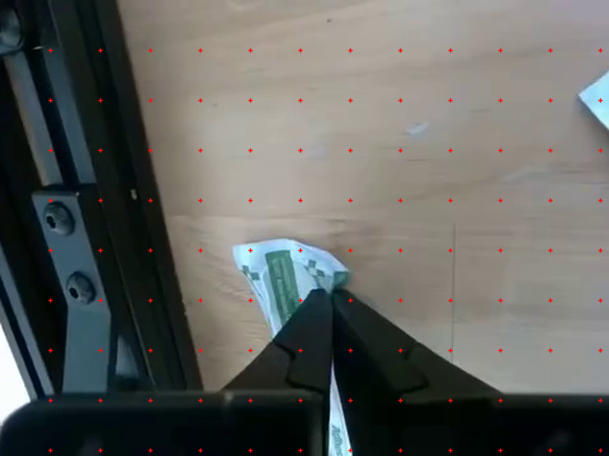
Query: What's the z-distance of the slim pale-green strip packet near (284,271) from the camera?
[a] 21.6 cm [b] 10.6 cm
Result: [b]
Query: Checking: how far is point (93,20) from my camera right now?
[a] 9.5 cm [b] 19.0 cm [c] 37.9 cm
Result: [a]
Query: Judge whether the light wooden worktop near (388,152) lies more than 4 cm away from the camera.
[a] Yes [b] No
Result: [a]
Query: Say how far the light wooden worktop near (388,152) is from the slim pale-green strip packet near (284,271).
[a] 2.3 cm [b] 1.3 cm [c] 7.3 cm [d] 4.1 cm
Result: [d]
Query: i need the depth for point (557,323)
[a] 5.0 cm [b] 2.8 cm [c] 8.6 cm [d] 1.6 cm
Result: [c]
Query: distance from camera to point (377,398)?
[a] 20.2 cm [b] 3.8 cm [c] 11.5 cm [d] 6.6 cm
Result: [d]
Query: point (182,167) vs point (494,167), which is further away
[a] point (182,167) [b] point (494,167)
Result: [a]
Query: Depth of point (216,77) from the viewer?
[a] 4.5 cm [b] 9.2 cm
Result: [b]
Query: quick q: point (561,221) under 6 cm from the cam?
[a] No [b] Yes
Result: [a]
